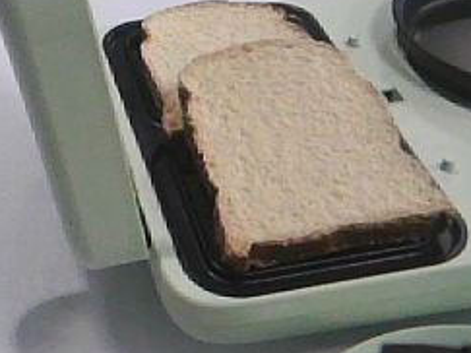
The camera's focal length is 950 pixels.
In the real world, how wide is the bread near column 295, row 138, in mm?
99

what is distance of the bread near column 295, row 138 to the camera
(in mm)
468

